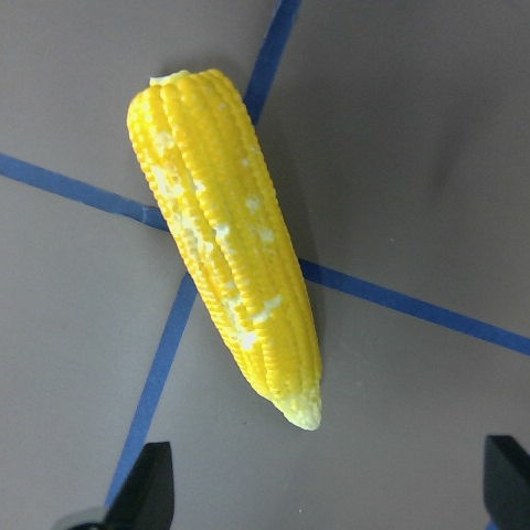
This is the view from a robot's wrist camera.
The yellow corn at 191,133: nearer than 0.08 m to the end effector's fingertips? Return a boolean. False
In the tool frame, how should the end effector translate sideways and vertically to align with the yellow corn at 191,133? 0.049 m to the left; 0.104 m up
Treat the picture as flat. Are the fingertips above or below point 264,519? Above
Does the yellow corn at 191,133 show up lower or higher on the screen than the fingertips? Higher
